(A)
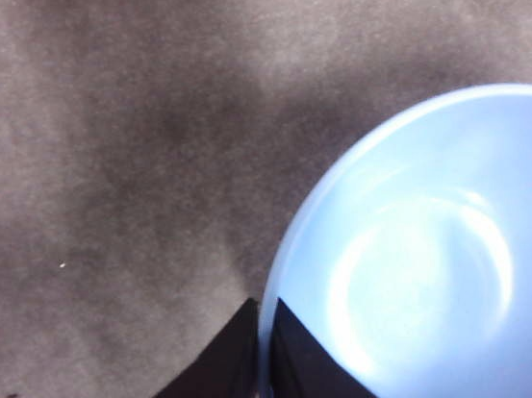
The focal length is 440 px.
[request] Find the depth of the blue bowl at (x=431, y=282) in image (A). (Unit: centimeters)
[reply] 16.4 cm
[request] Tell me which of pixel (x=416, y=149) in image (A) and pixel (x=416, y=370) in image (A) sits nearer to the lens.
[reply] pixel (x=416, y=149) in image (A)
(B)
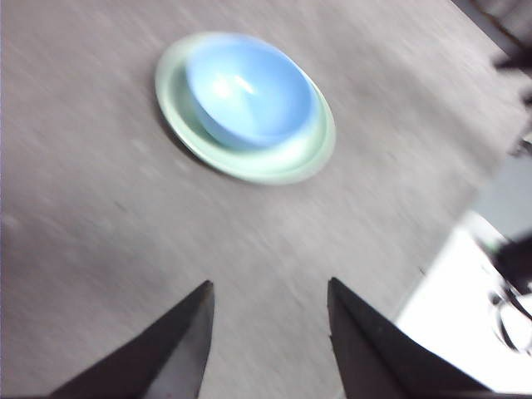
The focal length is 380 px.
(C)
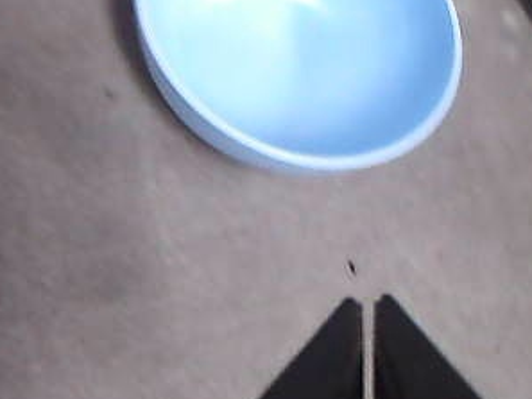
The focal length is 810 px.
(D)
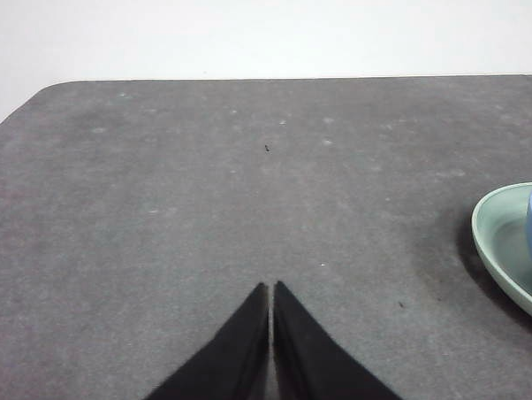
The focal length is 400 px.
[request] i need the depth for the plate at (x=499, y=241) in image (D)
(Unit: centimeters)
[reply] 32.6 cm
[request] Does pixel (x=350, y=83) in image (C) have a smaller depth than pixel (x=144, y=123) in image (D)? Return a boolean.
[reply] true
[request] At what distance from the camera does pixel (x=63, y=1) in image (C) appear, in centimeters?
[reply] 35.5 cm
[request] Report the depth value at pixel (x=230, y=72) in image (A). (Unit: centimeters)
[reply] 16.8 cm
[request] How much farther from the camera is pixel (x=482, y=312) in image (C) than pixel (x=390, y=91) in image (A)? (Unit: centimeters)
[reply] 18.7 cm
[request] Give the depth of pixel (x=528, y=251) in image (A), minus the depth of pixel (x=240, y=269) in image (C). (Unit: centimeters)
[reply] -17.7 cm
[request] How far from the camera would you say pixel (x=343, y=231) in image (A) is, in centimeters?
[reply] 15.7 cm
